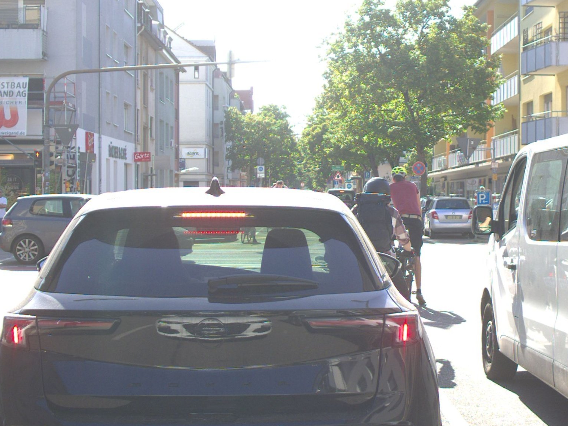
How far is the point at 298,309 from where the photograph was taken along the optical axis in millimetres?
4618

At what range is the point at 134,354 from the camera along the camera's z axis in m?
4.51

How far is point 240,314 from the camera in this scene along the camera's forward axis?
4.62m

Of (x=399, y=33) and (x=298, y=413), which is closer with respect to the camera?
(x=298, y=413)

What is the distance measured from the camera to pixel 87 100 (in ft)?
154

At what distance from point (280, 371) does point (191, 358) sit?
0.32m

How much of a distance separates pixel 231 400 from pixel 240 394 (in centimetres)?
4

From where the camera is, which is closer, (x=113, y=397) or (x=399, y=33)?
(x=113, y=397)

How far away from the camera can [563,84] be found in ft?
170

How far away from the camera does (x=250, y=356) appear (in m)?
4.49

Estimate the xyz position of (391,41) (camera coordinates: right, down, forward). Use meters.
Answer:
(4.63, -7.36, 54.91)

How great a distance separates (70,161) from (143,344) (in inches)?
1607

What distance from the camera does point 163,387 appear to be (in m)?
4.50

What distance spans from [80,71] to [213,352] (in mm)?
36165

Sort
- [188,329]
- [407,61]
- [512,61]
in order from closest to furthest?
1. [188,329]
2. [407,61]
3. [512,61]

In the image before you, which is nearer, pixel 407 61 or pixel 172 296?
pixel 172 296

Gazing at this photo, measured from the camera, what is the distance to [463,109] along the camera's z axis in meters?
53.3

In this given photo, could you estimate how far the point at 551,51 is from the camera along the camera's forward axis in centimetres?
4829

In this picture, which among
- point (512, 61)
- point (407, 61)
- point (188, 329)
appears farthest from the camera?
point (512, 61)

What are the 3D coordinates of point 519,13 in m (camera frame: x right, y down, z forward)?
(12.57, -10.60, 67.88)

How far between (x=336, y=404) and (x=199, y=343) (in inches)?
21.5

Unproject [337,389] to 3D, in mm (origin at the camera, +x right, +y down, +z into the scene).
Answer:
(193, 634, 4589)

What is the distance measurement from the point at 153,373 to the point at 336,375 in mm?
657
